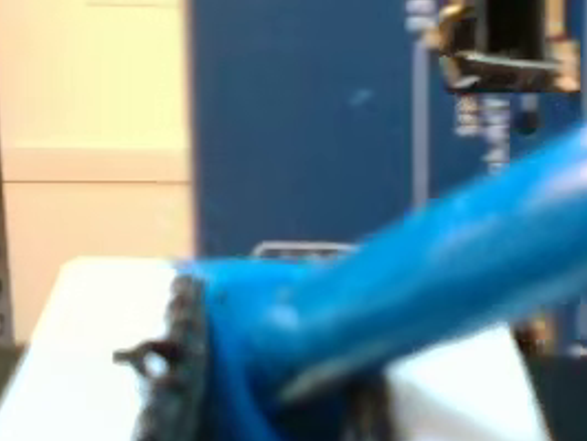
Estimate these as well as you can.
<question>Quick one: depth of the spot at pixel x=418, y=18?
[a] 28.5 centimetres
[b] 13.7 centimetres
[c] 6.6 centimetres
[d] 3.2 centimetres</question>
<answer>b</answer>
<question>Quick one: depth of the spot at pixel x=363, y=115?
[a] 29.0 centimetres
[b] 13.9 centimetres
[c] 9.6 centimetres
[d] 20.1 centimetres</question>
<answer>b</answer>
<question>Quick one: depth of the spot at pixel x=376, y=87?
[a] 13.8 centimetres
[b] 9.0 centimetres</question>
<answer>a</answer>
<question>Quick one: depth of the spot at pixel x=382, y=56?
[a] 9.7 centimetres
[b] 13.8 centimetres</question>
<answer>b</answer>
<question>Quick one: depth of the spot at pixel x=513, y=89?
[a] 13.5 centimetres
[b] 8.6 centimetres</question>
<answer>a</answer>
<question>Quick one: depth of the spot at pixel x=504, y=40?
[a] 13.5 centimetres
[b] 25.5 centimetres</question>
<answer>a</answer>
